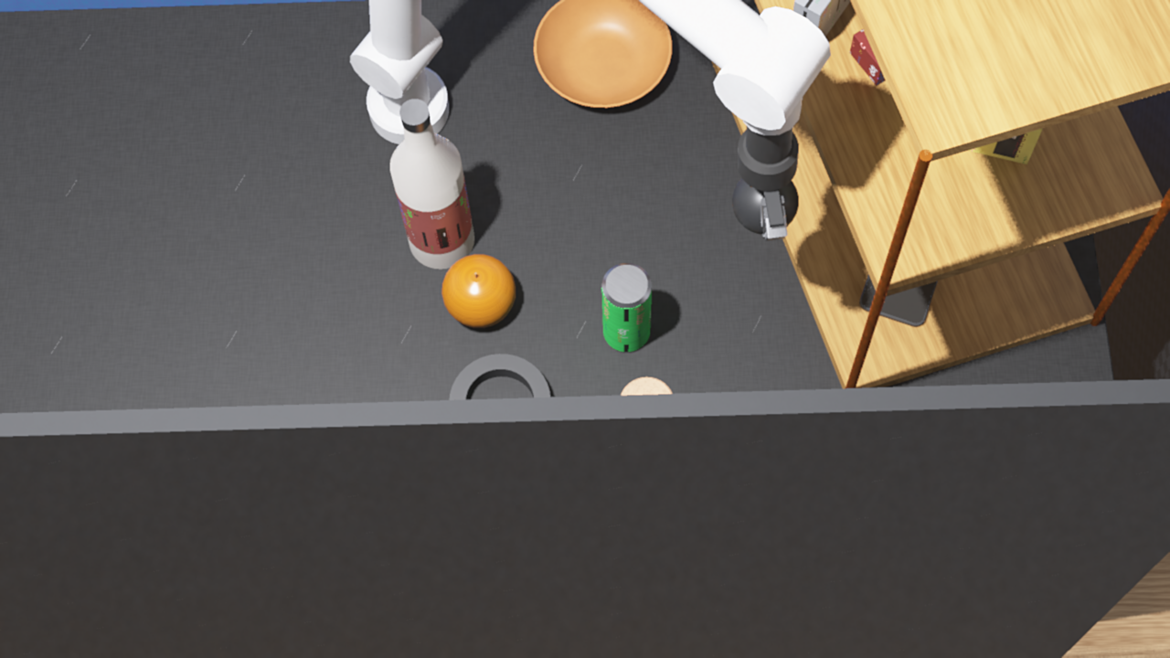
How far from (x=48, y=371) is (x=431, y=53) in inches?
22.17

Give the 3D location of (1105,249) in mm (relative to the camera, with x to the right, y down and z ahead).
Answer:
(707, -109, 2497)

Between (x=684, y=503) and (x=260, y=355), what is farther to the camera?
(x=260, y=355)

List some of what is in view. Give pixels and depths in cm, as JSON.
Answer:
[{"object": "can", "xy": [626, 307], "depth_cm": 195.4}, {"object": "bowl", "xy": [601, 50], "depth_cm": 222.1}]

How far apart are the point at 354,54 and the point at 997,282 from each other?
30.24 inches

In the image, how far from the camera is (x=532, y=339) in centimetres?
208.4

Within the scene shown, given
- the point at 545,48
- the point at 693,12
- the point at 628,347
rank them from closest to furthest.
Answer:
the point at 693,12 < the point at 628,347 < the point at 545,48

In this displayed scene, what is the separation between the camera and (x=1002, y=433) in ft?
5.06

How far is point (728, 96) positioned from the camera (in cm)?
160.9

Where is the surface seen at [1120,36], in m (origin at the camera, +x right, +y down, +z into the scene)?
(0.452, -0.247, 1.552)

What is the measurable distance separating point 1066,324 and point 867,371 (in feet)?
0.76

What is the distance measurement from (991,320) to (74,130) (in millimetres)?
1099

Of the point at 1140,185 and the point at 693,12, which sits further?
the point at 1140,185

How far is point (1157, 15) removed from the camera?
5.116 ft

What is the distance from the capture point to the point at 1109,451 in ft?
5.23

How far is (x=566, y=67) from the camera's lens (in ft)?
7.26

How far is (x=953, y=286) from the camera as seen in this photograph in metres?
2.08

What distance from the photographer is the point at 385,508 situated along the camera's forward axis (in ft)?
5.57
